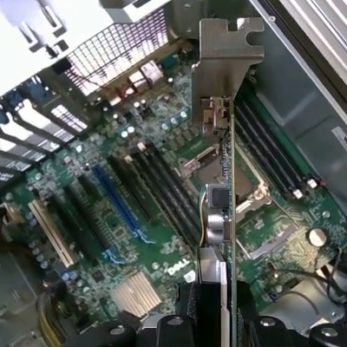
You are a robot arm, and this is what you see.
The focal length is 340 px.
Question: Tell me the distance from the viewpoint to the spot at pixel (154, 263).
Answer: 39.3 centimeters

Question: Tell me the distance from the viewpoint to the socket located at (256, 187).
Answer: 39.5 centimeters

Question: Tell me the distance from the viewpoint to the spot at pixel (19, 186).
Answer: 41.5 centimeters

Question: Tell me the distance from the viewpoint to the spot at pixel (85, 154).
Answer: 41.4 centimeters

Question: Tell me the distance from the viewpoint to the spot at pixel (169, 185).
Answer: 40.0 centimeters

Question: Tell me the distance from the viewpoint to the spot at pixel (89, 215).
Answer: 40.1 centimeters

